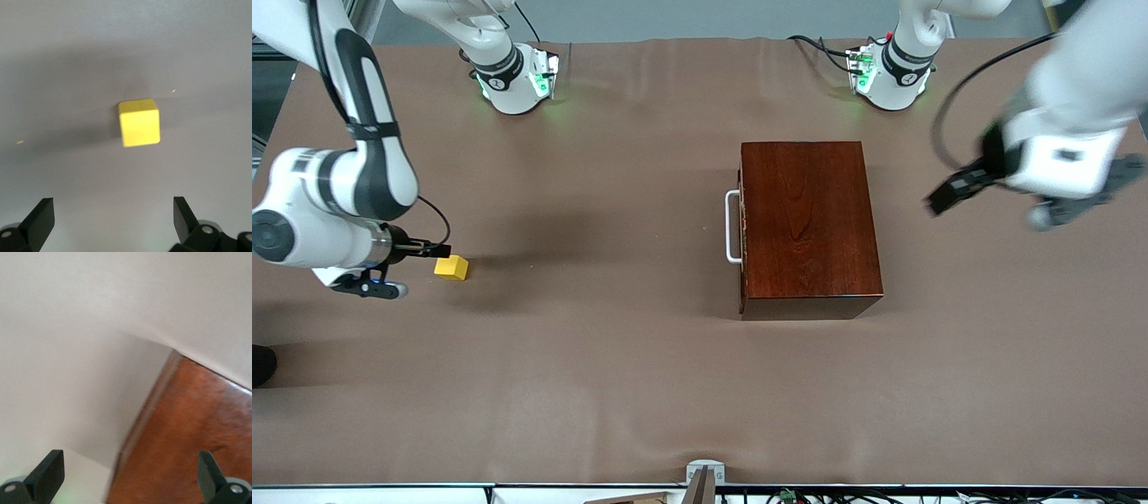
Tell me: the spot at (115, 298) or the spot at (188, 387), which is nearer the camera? The spot at (188, 387)
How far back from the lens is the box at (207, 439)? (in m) 0.422 m
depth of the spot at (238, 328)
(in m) 0.574 m
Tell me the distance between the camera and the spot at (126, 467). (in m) 0.455 m
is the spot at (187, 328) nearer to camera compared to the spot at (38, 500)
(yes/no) No
